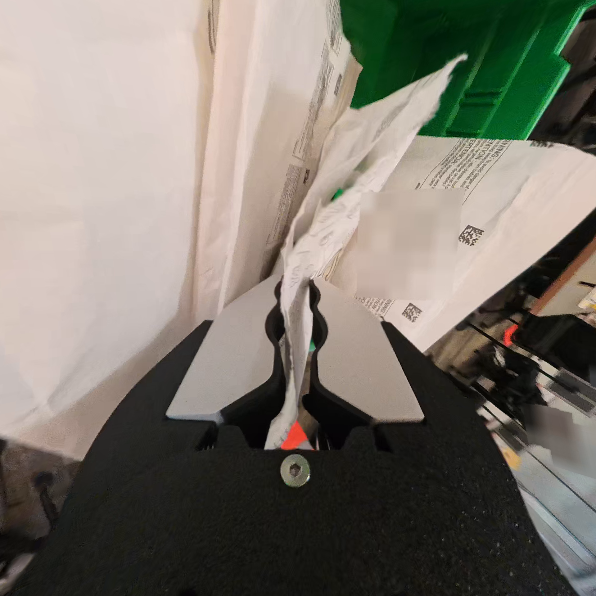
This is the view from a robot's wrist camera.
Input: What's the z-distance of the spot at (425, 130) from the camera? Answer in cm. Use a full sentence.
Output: The distance from the camera to the spot at (425, 130) comes out to 20.4 cm.
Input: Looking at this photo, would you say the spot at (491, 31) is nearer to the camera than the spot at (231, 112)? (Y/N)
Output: N
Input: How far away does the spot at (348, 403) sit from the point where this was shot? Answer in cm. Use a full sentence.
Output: The spot at (348, 403) appears at a camera distance of 6.6 cm.
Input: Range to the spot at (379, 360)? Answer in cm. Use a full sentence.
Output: The distance between the lens and the spot at (379, 360) is 7.9 cm.
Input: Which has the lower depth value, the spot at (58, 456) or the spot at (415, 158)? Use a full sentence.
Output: For the spot at (58, 456) versus the spot at (415, 158), closer to the camera is the spot at (415, 158).
